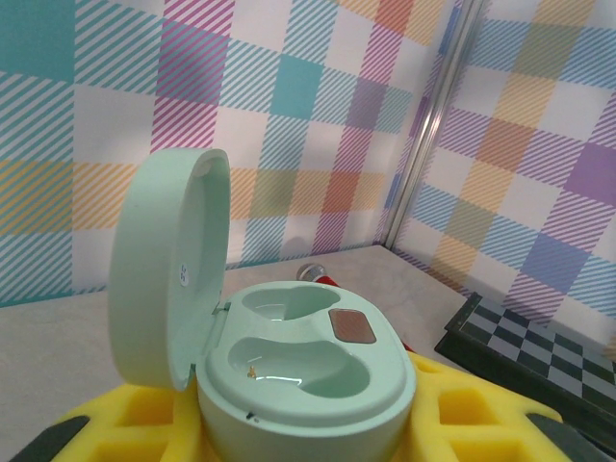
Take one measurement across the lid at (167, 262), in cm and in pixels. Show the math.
Actual span: about 3.9 cm
Edges: (155, 386), (180, 148)
Apparent span = sqrt((180 - 155)^2 + (386 - 148)^2) = 239 px
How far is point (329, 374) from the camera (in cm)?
6.8
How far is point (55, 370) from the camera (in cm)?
36.9
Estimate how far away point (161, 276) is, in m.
0.052
